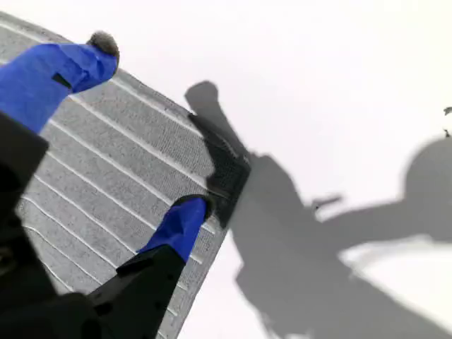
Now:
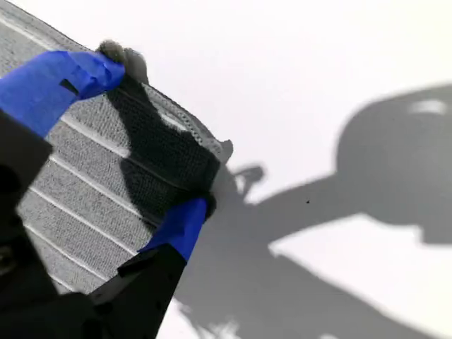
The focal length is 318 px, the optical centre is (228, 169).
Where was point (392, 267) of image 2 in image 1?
[393, 265]
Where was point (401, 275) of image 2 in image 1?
[401, 272]
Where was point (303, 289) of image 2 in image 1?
[316, 284]
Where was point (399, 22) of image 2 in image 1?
[386, 58]
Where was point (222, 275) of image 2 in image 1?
[246, 270]
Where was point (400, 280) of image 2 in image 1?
[400, 277]
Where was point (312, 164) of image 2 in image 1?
[320, 173]
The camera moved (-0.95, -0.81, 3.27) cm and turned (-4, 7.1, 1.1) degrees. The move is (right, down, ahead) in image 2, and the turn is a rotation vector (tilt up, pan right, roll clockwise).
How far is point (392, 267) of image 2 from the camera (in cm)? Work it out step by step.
Match in image 1: (393, 265)
Lens distortion: small
Corrected for the turn = (393, 265) rotated by (4, -7.1, -1.1) degrees = (345, 234)
Shift in x = 345 - 392 = -47 px
Pixels from centre = 345 - 228 = 117 px
Depth = (focal length * move right - pixels from centre * move ahead) / shift = (318 * (-0.95) - 117 * 3.27) / (-47) = (-302.1 - 382.59) / (-47) = -684.69 / (-47) = 14.6 cm
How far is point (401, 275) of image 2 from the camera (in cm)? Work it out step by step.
Match in image 1: (401, 272)
Lens distortion: small
Corrected for the turn = (401, 272) rotated by (4, -7.1, -1.1) degrees = (352, 240)
Shift in x = 352 - 401 = -49 px
Pixels from centre = 352 - 228 = 124 px
Depth = (focal length * move right - pixels from centre * move ahead) / shift = (318 * (-0.95) - 124 * 3.27) / (-49) = (-302.1 - 405.48) / (-49) = -707.58 / (-49) = 14.4 cm
